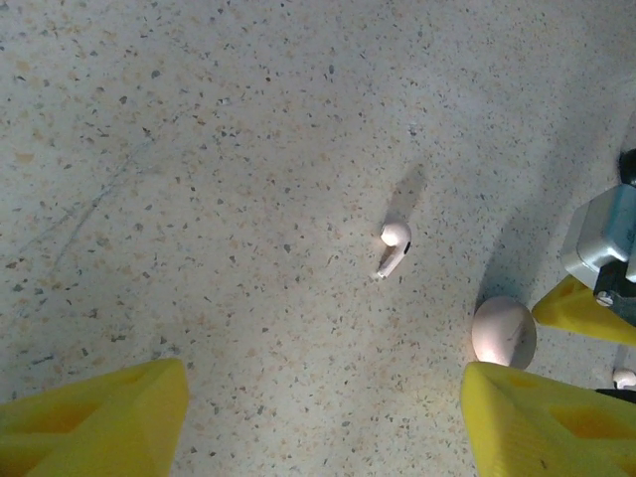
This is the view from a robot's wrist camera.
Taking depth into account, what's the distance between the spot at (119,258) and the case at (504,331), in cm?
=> 21.3cm
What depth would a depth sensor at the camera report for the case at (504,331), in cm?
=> 23.3cm
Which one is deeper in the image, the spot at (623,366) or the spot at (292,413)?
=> the spot at (623,366)
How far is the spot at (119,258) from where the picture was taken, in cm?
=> 15.2cm
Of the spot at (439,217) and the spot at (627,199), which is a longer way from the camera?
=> the spot at (439,217)
